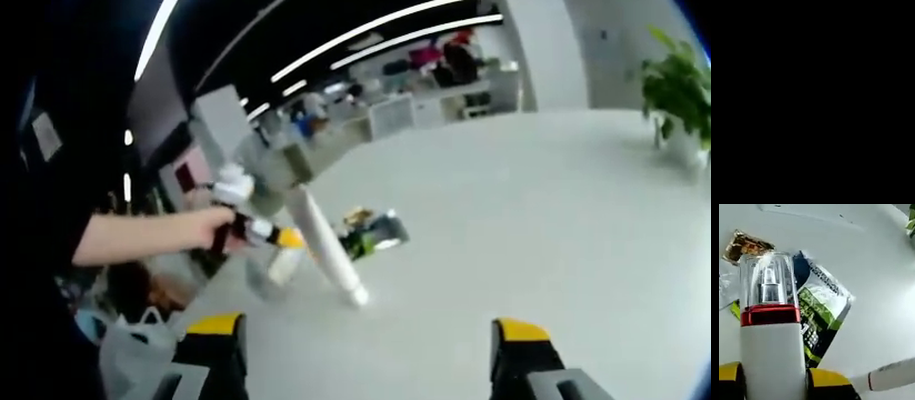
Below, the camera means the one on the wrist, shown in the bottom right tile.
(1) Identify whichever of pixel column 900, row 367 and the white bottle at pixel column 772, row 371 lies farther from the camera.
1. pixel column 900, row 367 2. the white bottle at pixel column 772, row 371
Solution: 1. pixel column 900, row 367
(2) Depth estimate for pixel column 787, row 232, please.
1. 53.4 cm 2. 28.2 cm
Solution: 2. 28.2 cm
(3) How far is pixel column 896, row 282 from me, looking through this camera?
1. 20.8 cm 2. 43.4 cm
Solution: 2. 43.4 cm
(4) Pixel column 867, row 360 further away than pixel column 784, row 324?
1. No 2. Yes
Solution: 2. Yes
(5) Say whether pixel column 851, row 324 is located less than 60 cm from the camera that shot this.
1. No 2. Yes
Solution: 2. Yes
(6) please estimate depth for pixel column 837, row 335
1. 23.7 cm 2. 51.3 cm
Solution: 1. 23.7 cm
